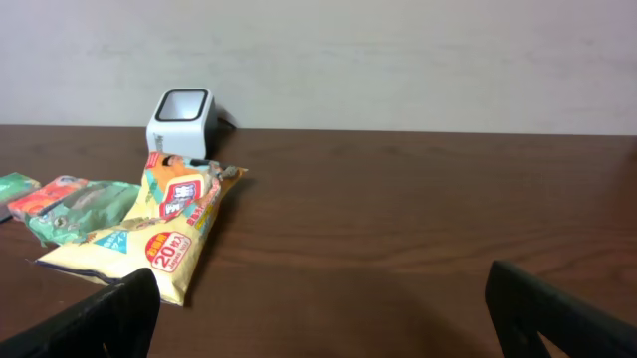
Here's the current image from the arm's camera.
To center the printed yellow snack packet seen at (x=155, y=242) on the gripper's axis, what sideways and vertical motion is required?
left 14.5 cm; down 10.2 cm
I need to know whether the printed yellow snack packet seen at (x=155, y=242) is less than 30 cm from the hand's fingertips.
yes
